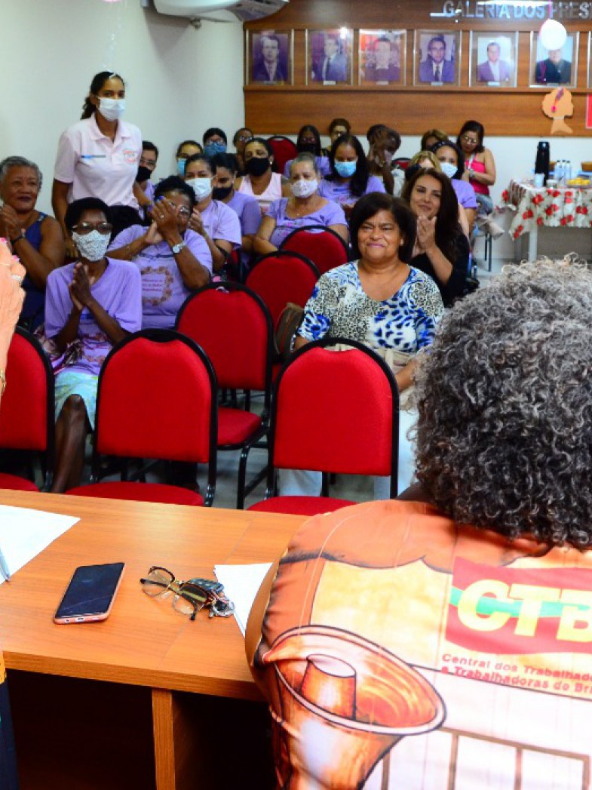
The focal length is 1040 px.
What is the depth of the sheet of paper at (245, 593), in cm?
183.1
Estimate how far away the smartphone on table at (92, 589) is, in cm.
176.9
